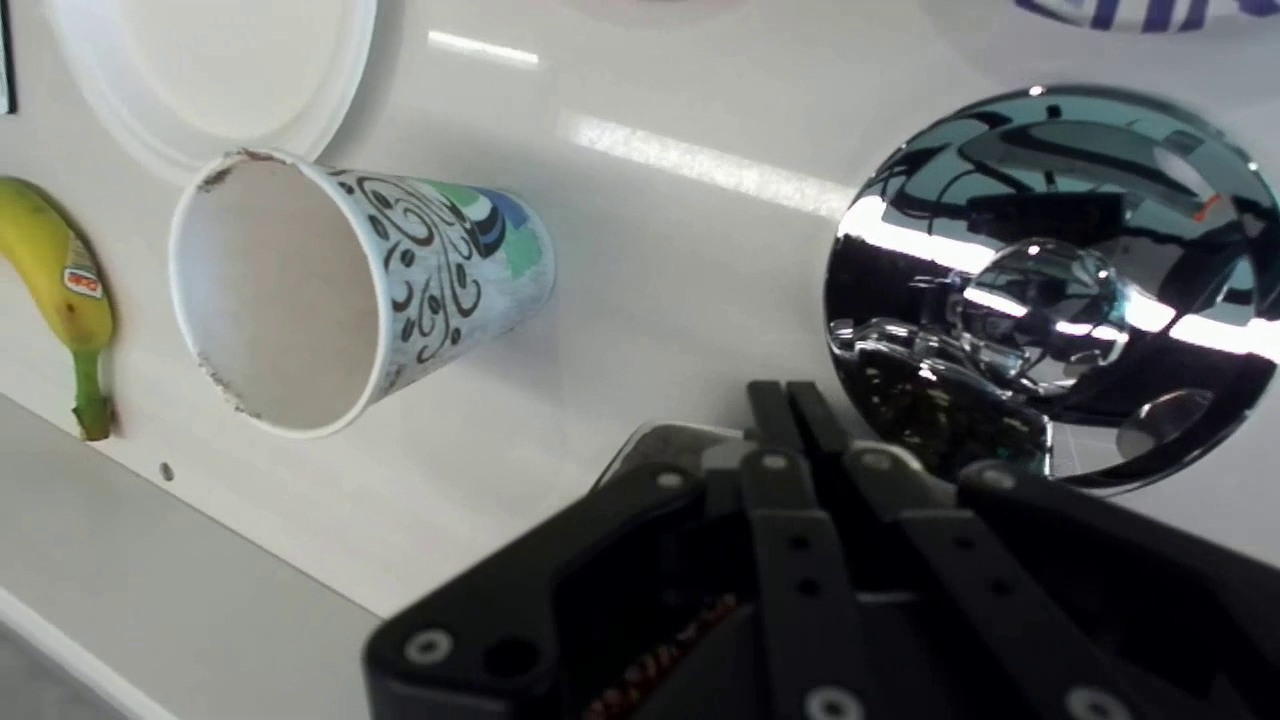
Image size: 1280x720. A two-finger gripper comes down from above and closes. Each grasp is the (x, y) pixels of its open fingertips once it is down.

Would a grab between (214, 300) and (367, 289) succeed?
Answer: Yes

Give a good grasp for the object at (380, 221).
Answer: [[406, 146], [423, 429]]

